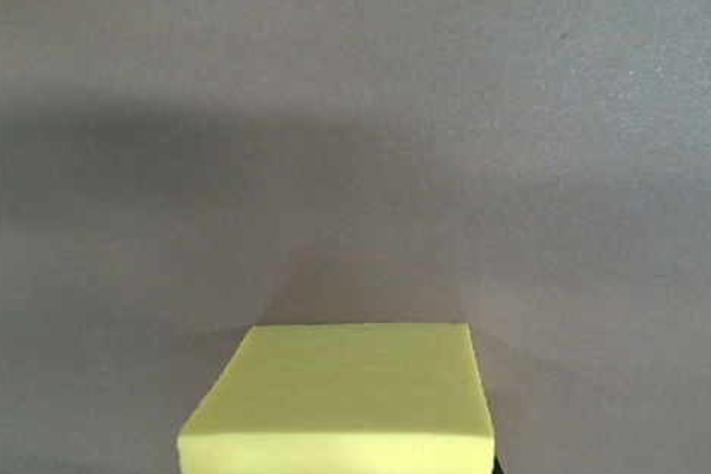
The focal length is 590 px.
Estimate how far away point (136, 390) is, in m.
0.177
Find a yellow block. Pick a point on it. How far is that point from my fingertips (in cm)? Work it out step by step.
Where the fingertips would meet: pixel (353, 453), depth ≈ 16.4 cm
Yellow block: pixel (338, 446), depth ≈ 10.8 cm
Ahead = object depth - fingertip depth = 10.8 - 16.4 = -5.6 cm
Right of the fingertips ≈ 0.1 cm
Down from the fingertips ≈ -2.2 cm
Total distance = √(ahead² + right² + down²) = √((-5.6)² + 0.1² + (-2.2)²) = 6.0 cm
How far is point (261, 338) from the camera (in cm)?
16.0
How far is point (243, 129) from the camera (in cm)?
15.9
